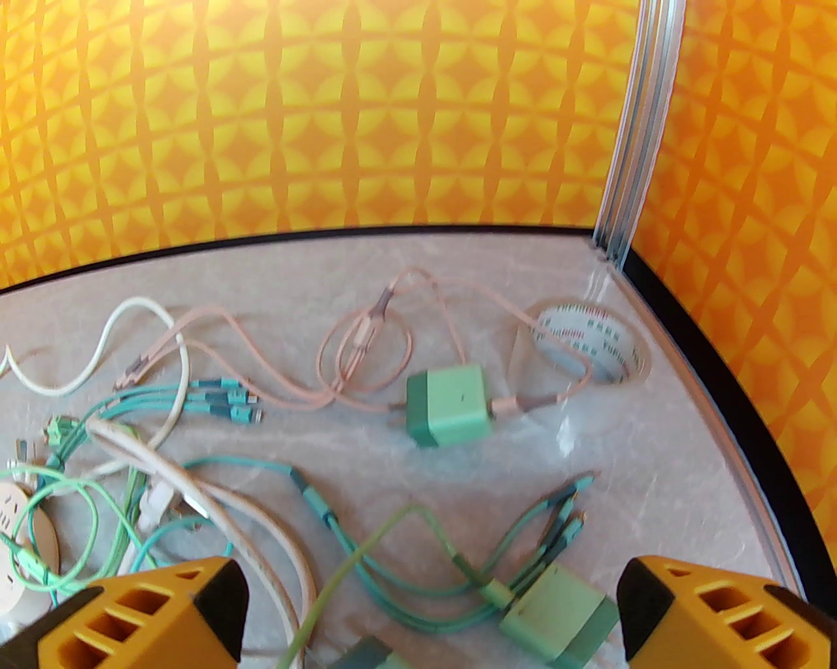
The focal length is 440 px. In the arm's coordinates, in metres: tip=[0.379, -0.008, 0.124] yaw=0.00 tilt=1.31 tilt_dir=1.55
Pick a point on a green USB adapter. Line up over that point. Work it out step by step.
Green USB adapter: pixel (370, 653)
Where the gripper would land: (404, 648)
Offset right in the image ≈ -0.015 m
Offset up in the image ≈ -0.007 m
Image right, in the arm's axes = (cos(yaw), sin(yaw)) = (cos(0.00), sin(0.00)) = (1.000, 0.000)
Image up, in the arm's axes = (-sin(yaw), cos(yaw)) = (0.000, 1.000)
Move = offset right × image right + offset up × image up = -0.015 × (1.000, 0.000) + (-0.007) × (0.000, 1.000) = (-0.015, -0.007) m
New position = tip + move = (0.379, -0.008) + (-0.015, -0.007) = (0.364, -0.015) m
Distance to move = √((-0.015)² + (-0.007)²) = 0.017 m
Lined up already (within 0.02 m)? 0.017 < 0.02, so yes
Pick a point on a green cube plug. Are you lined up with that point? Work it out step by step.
Green cube plug: pixel (446, 400)
Where the gripper would land: (404, 648)
Offset right in the image ≈ 0.020 m
Offset up in the image ≈ 0.128 m
Image right, in the arm's axes = (cos(yaw), sin(yaw)) = (cos(0.00), sin(0.00)) = (1.000, 0.000)
Image up, in the arm's axes = (-sin(yaw), cos(yaw)) = (0.000, 1.000)
Move = offset right × image right + offset up × image up = 0.020 × (1.000, 0.000) + 0.128 × (0.000, 1.000) = (0.020, 0.128) m
New position = tip + move = (0.379, -0.008) + (0.020, 0.128) = (0.399, 0.120) m
Distance to move = √(0.020² + 0.128²) = 0.130 m
Lined up (within 0.02 m)? 0.130 ≥ 0.02, so no
